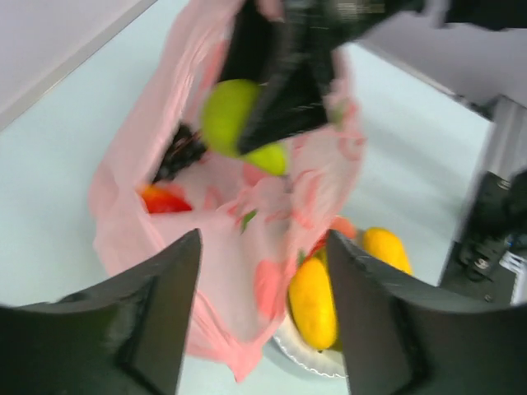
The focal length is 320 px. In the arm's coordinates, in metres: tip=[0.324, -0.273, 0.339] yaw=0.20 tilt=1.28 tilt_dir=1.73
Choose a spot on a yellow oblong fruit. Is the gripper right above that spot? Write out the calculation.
Yellow oblong fruit: pixel (381, 243)
Going straight down, the gripper lands at: (233, 296)
Error right in the image ≈ 0.195 m
Error up in the image ≈ 0.065 m
Image right, in the arm's axes = (cos(yaw), sin(yaw)) = (cos(0.20), sin(0.20)) = (0.980, 0.199)
Image up, in the arm's axes = (-sin(yaw), cos(yaw)) = (-0.199, 0.980)
Move = error right × image right + error up × image up = 0.195 × (0.980, 0.199) + 0.065 × (-0.199, 0.980) = (0.178, 0.103) m
Target = tip + move = (0.324, -0.273) + (0.178, 0.103) = (0.502, -0.170) m
Distance to move = √(0.178² + 0.103²) = 0.206 m
Lined up (within 0.02 m)? 0.206 ≥ 0.02, so no
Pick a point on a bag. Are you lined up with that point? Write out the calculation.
Bag: pixel (258, 220)
Going straight down, the gripper lands at: (233, 296)
Error right in the image ≈ 0.029 m
Error up in the image ≈ 0.097 m
Image right, in the arm's axes = (cos(yaw), sin(yaw)) = (cos(0.20), sin(0.20)) = (0.980, 0.199)
Image up, in the arm's axes = (-sin(yaw), cos(yaw)) = (-0.199, 0.980)
Move = error right × image right + error up × image up = 0.029 × (0.980, 0.199) + 0.097 × (-0.199, 0.980) = (0.009, 0.101) m
Target = tip + move = (0.324, -0.273) + (0.009, 0.101) = (0.333, -0.172) m
Distance to move = √(0.009² + 0.101²) = 0.101 m
Lined up (within 0.02 m)? 0.101 ≥ 0.02, so no
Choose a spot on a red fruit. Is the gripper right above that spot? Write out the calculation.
Red fruit: pixel (158, 199)
Going straight down, the gripper lands at: (233, 296)
Error right in the image ≈ -0.115 m
Error up in the image ≈ 0.129 m
Image right, in the arm's axes = (cos(yaw), sin(yaw)) = (cos(0.20), sin(0.20)) = (0.980, 0.199)
Image up, in the arm's axes = (-sin(yaw), cos(yaw)) = (-0.199, 0.980)
Move = error right × image right + error up × image up = -0.115 × (0.980, 0.199) + 0.129 × (-0.199, 0.980) = (-0.138, 0.104) m
Target = tip + move = (0.324, -0.273) + (-0.138, 0.104) = (0.186, -0.169) m
Distance to move = √((-0.138)² + 0.104²) = 0.173 m
Lined up (within 0.02 m)? 0.173 ≥ 0.02, so no
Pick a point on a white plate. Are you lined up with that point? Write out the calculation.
White plate: pixel (326, 364)
Going straight down, the gripper lands at: (233, 296)
Error right in the image ≈ 0.119 m
Error up in the image ≈ -0.085 m
Image right, in the arm's axes = (cos(yaw), sin(yaw)) = (cos(0.20), sin(0.20)) = (0.980, 0.199)
Image up, in the arm's axes = (-sin(yaw), cos(yaw)) = (-0.199, 0.980)
Move = error right × image right + error up × image up = 0.119 × (0.980, 0.199) + (-0.085) × (-0.199, 0.980) = (0.134, -0.060) m
Target = tip + move = (0.324, -0.273) + (0.134, -0.060) = (0.458, -0.333) m
Distance to move = √(0.134² + (-0.060)²) = 0.147 m
Lined up (within 0.02 m)? 0.147 ≥ 0.02, so no
